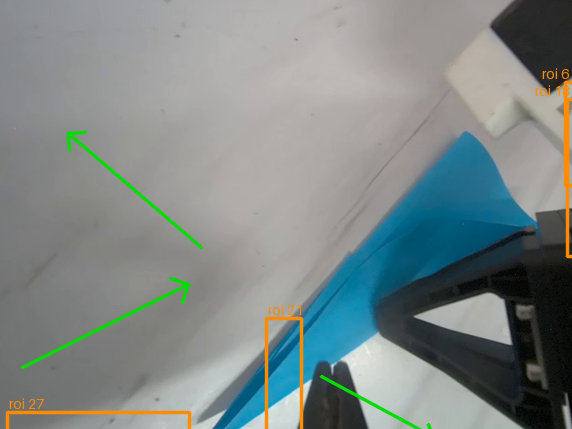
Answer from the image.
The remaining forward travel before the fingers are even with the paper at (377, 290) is 0.064 m.
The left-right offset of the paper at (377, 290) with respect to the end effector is 0.025 m to the right.
